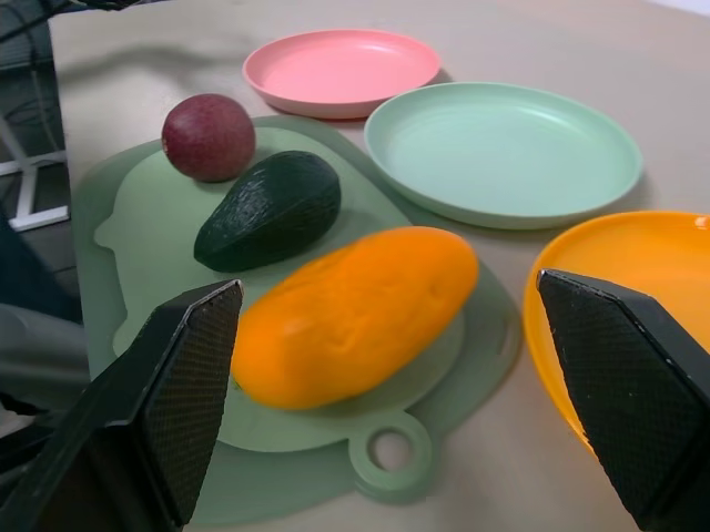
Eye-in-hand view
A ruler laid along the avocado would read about 88 mm.
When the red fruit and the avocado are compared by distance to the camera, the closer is the avocado.
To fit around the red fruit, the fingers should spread 59 mm.
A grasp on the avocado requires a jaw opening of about 50 mm.
